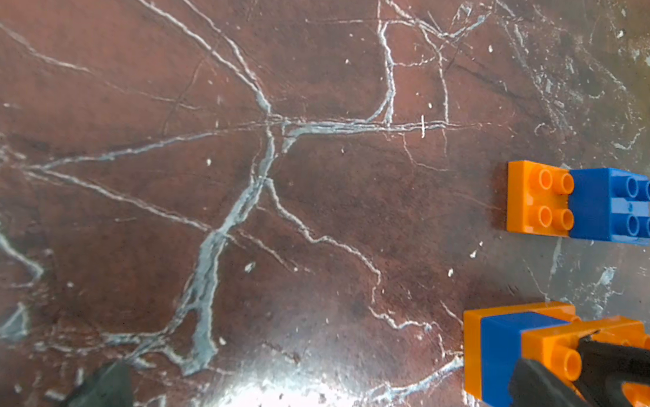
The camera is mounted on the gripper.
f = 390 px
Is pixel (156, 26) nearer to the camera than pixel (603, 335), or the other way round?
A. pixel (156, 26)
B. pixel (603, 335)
A
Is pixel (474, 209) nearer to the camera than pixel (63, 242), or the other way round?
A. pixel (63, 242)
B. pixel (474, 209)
A
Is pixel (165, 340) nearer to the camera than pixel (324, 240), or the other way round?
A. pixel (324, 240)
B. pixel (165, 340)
B
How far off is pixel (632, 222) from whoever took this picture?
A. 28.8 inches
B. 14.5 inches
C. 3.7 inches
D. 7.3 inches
D
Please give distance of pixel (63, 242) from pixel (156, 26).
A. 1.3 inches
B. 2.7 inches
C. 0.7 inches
B
